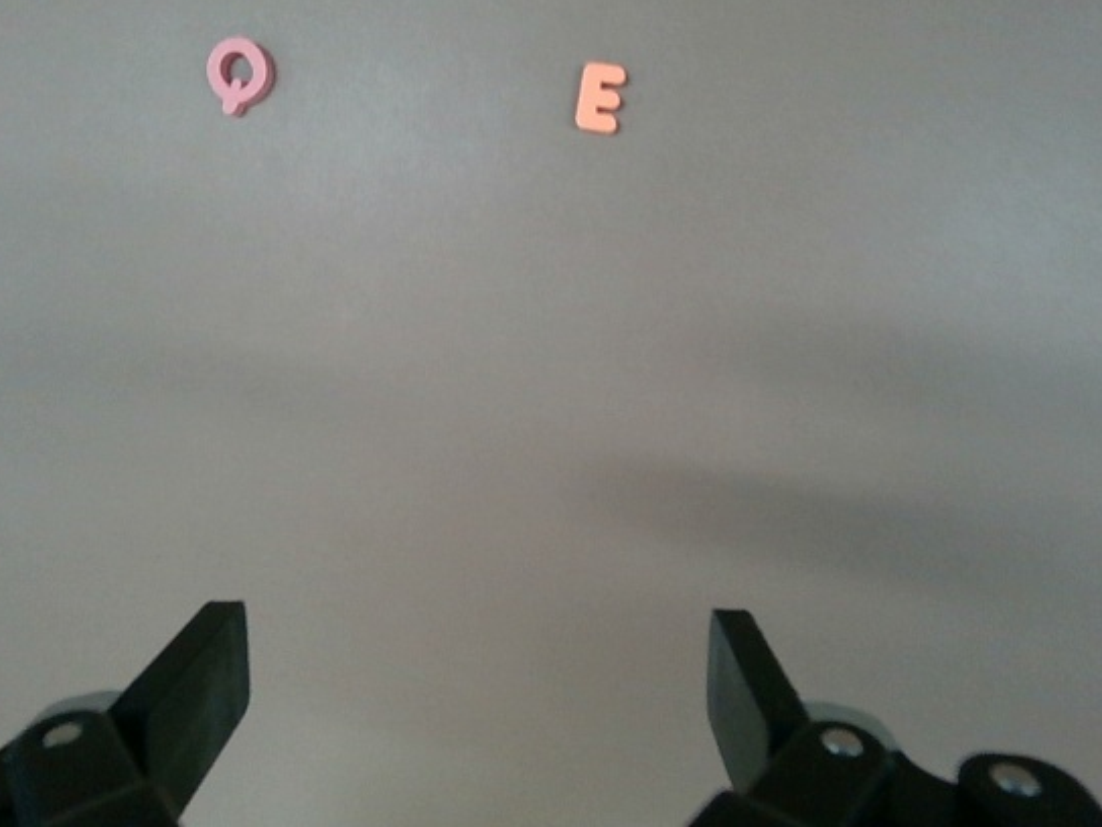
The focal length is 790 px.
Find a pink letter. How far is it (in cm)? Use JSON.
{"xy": [235, 92], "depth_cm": 41.1}
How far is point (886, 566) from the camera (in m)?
0.41
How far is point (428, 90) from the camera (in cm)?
40.5
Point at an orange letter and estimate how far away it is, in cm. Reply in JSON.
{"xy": [596, 102], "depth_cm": 39.0}
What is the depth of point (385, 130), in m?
0.41
